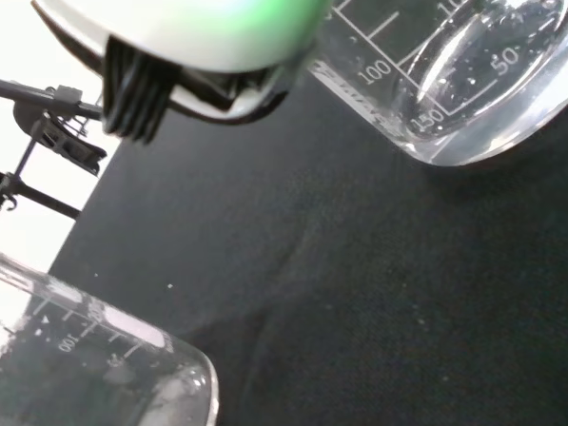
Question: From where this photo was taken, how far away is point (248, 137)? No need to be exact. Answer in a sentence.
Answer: The depth is 0.29 meters.

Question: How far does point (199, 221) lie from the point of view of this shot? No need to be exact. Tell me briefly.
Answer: Roughly 0.28 meters from the viewpoint.

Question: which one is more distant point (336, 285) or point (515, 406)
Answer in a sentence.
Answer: It's point (336, 285).

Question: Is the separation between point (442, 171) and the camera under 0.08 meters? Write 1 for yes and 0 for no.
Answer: 0

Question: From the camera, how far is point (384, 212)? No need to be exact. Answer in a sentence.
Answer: Its depth is about 0.16 meters.

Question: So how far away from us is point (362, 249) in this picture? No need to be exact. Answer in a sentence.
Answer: I'd say 0.16 meters.

